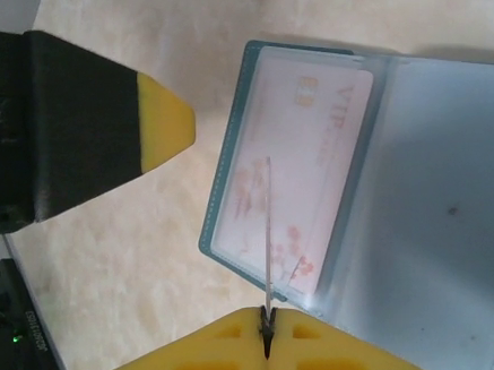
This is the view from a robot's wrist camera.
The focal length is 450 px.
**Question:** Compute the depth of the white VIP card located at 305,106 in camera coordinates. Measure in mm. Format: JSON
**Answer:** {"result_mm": 180}

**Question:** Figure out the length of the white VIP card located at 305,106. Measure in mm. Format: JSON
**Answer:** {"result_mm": 91}

